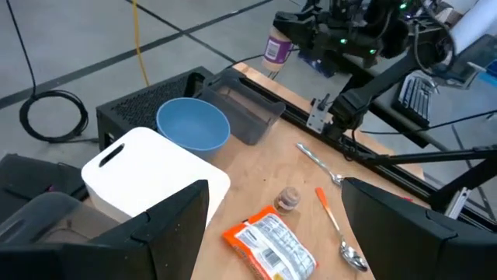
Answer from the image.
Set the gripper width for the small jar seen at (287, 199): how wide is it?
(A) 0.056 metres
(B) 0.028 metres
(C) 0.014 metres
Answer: A
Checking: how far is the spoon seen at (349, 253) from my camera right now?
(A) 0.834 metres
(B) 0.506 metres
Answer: B
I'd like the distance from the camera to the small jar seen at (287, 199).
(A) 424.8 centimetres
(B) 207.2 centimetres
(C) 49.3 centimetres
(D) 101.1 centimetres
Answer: C
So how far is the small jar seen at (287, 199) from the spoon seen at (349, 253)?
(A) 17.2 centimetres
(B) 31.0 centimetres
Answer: A
